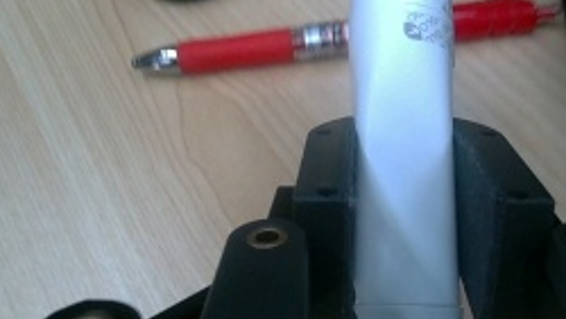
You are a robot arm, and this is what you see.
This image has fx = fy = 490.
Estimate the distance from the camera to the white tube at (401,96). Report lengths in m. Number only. 0.097
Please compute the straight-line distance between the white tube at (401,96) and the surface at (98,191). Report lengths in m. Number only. 0.102
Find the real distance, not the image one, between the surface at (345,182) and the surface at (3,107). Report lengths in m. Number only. 0.143
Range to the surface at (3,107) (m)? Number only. 0.178
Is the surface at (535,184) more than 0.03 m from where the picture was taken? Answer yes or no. yes
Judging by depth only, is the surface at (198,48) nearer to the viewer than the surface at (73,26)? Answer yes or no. yes
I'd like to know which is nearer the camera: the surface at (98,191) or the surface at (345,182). surface at (345,182)
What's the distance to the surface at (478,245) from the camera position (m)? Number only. 0.079
